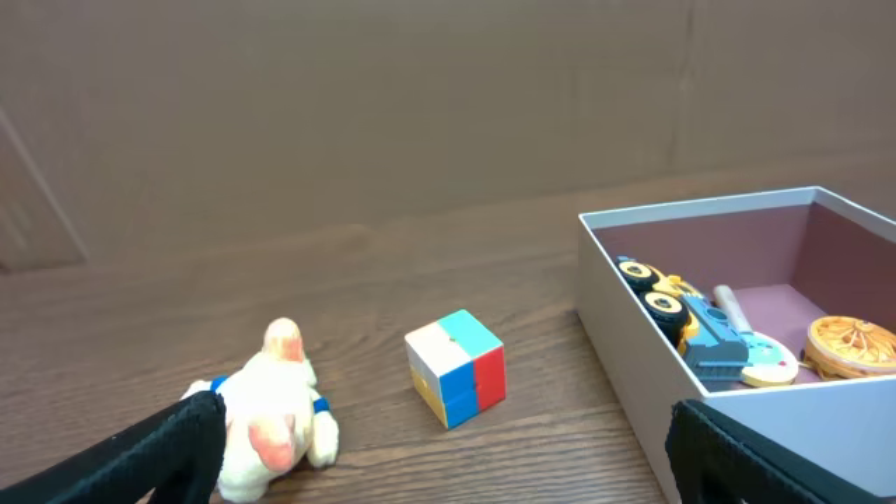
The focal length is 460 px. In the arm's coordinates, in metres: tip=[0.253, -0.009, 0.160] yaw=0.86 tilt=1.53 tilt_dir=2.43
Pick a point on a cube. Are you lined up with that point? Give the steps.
Cube: at (458, 367)
Going straight down, the gripper lands: below the image
Error right in the image ≈ -0.005 m
Error up in the image ≈ 0.144 m
Image right, in the arm's axes = (cos(yaw), sin(yaw)) = (cos(0.86), sin(0.86)) = (0.652, 0.758)
Image up, in the arm's axes = (-sin(yaw), cos(yaw)) = (-0.758, 0.652)
Move = error right * image right + error up * image up = -0.005 * (0.652, 0.758) + 0.144 * (-0.758, 0.652) = (-0.112, 0.090) m
Goal = tip + move = (0.253, -0.009) + (-0.112, 0.090) = (0.141, 0.081) m
Distance to move = sqrt((-0.112)^2 + 0.090^2) = 0.144 m
Lined up (within 0.02 m)? 0.144 >= 0.02, so no
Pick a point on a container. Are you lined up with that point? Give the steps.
Container: at (630, 329)
Going straight down, the gripper lands: below the image
Error right in the image ≈ 0.097 m
Error up in the image ≈ 0.143 m
Image right, in the arm's axes = (cos(yaw), sin(yaw)) = (cos(0.86), sin(0.86)) = (0.652, 0.758)
Image up, in the arm's axes = (-sin(yaw), cos(yaw)) = (-0.758, 0.652)
Move = error right * image right + error up * image up = 0.097 * (0.652, 0.758) + 0.143 * (-0.758, 0.652) = (-0.045, 0.167) m
Goal = tip + move = (0.253, -0.009) + (-0.045, 0.167) = (0.208, 0.158) m
Distance to move = sqrt((-0.045)^2 + 0.167^2) = 0.173 m
Lined up (within 0.02 m)? 0.173 >= 0.02, so no
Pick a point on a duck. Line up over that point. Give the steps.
Duck: at (273, 412)
Going straight down, the gripper lands: below the image
Error right in the image ≈ -0.102 m
Error up in the image ≈ 0.101 m
Image right, in the arm's axes = (cos(yaw), sin(yaw)) = (cos(0.86), sin(0.86)) = (0.652, 0.758)
Image up, in the arm's axes = (-sin(yaw), cos(yaw)) = (-0.758, 0.652)
Move = error right * image right + error up * image up = -0.102 * (0.652, 0.758) + 0.101 * (-0.758, 0.652) = (-0.143, -0.011) m
Goal = tip + move = (0.253, -0.009) + (-0.143, -0.011) = (0.110, -0.020) m
Distance to move = sqrt((-0.143)^2 + (-0.011)^2) = 0.143 m
Already lined up (within 0.02 m)? 0.143 >= 0.02, so no
